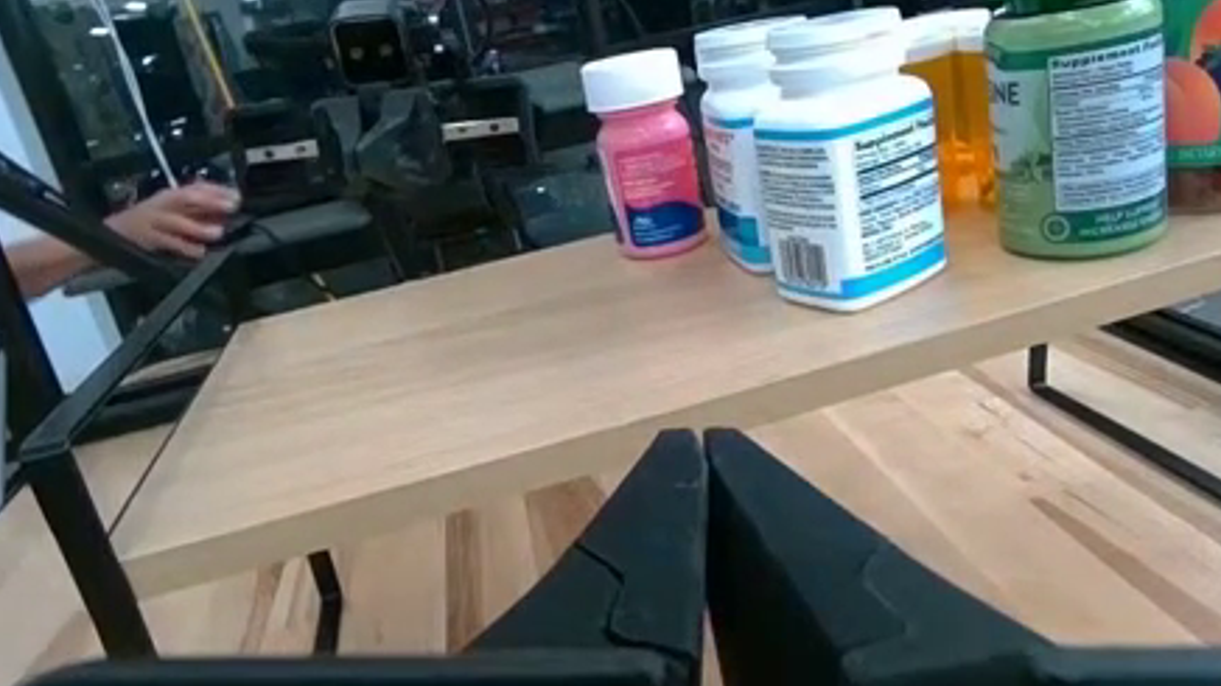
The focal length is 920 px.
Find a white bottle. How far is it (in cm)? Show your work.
Location: (847, 130)
Endpoints: (830, 17), (867, 306)
Size in pixels = √((867 - 830)² + (306 - 17)²) = 291 px
True size ≈ 8.5 cm
Distance = focal length · true size / size in pixels = 920 · 8.5 / 291 = 26.9 cm
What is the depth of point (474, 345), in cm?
31.6
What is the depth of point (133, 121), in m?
3.221
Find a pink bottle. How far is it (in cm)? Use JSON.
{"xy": [642, 141], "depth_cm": 35.6}
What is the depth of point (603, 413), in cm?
24.5
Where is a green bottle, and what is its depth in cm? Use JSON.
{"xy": [1076, 96], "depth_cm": 26.0}
